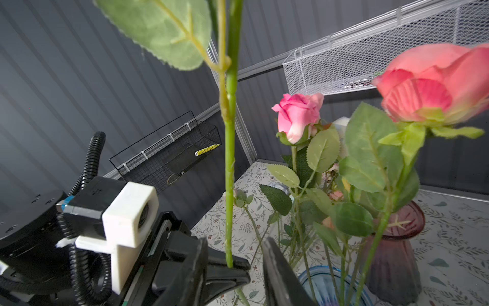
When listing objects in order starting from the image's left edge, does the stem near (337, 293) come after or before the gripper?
after

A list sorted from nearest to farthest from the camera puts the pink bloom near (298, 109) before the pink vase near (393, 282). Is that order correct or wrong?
correct

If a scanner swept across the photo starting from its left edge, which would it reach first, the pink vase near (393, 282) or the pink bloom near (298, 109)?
the pink bloom

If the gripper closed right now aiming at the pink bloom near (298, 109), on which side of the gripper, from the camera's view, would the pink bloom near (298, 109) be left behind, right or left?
right

